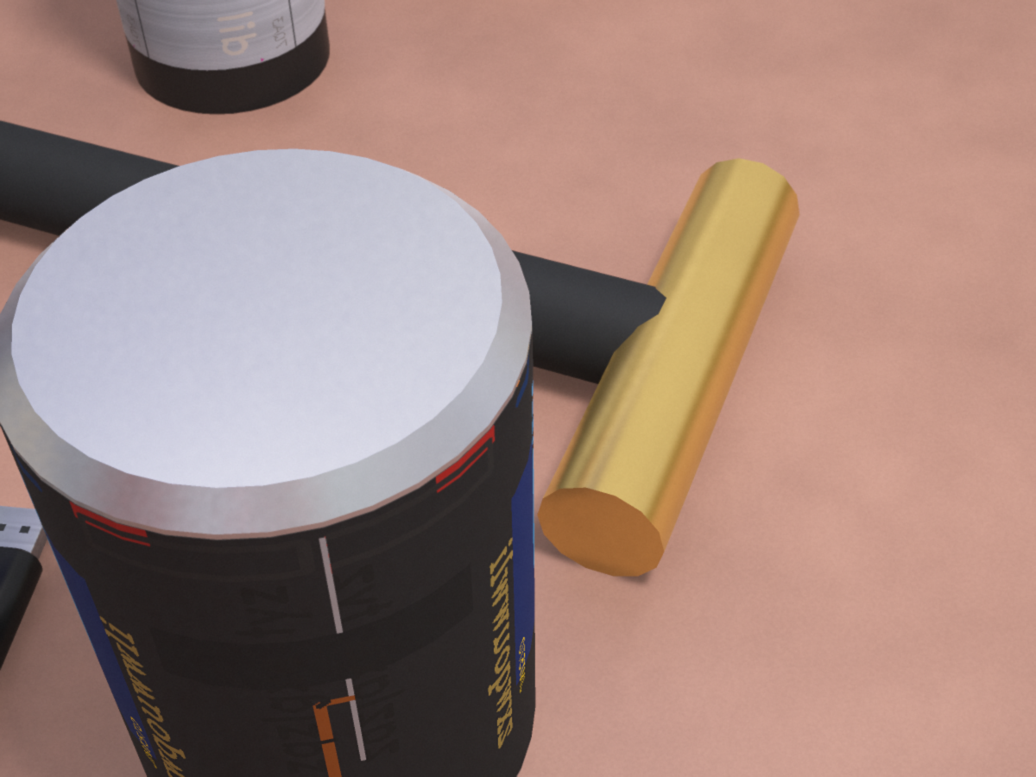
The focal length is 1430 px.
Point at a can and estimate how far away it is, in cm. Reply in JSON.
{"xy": [288, 466], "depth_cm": 17.5}
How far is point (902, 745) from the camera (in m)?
0.27
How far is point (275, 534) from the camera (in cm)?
17.4
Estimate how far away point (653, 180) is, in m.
0.39
